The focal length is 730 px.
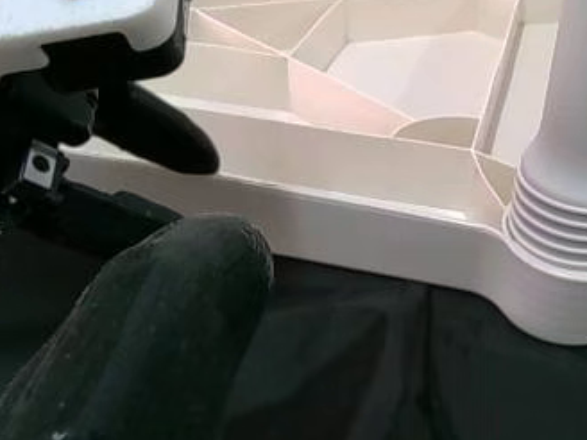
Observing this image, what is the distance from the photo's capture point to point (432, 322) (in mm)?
221

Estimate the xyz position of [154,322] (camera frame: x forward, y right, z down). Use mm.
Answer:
(71, -13, 10)

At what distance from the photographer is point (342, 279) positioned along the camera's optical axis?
0.794 ft

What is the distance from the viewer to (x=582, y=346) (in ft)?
0.70

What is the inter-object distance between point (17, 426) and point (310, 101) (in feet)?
0.91

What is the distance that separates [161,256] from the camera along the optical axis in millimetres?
83

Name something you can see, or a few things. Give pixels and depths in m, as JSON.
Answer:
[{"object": "ribbed collar", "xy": [582, 251], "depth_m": 0.196}]

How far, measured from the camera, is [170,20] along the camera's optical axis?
7.09 inches

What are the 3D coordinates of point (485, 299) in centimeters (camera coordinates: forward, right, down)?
(23.1, 6.2, 2.6)

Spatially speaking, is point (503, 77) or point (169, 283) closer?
point (169, 283)

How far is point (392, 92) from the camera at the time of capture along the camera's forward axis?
345 mm

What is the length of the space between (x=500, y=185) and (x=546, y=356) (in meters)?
0.06

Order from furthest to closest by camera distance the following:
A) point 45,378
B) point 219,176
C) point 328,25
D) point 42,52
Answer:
1. point 328,25
2. point 219,176
3. point 42,52
4. point 45,378

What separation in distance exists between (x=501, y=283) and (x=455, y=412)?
0.147 ft

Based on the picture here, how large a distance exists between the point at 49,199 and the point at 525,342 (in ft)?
0.48

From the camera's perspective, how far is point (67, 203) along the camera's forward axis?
0.23 metres

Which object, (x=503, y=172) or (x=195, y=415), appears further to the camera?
(x=503, y=172)

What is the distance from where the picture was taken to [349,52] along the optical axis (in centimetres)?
39.1
